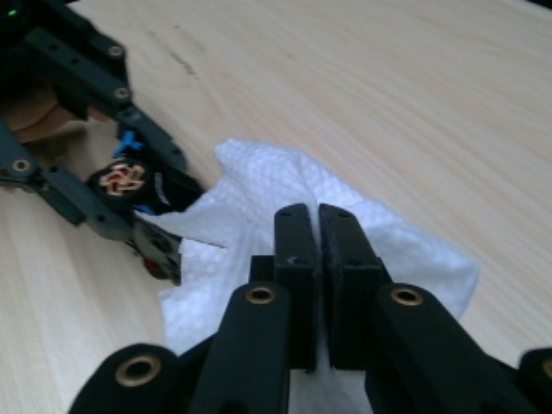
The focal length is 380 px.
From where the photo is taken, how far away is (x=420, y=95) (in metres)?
0.28

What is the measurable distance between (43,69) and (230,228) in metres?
0.12

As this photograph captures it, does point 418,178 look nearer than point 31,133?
No

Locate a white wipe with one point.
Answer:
[271,216]

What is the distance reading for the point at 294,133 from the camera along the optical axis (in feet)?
0.84

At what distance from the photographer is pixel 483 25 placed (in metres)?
0.35

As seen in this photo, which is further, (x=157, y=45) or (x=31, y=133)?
(x=157, y=45)

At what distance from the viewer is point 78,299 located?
7.19 inches

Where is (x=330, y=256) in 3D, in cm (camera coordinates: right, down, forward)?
(1.2, 1.1, 8.2)

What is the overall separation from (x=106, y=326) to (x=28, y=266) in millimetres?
60

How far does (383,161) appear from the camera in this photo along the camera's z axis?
240 millimetres

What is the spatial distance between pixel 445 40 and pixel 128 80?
28.5cm

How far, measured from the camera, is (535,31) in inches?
13.52

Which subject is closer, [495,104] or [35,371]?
[35,371]

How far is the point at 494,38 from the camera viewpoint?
0.34 m

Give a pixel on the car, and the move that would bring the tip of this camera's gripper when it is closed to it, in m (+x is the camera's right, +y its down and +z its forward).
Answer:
(137,185), offset (-0.063, -0.017, 0.035)

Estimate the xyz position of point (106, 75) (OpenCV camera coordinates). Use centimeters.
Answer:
(-7.6, -5.9, 16.7)

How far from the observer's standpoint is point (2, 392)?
15.6 centimetres

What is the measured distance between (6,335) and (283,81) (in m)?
0.24
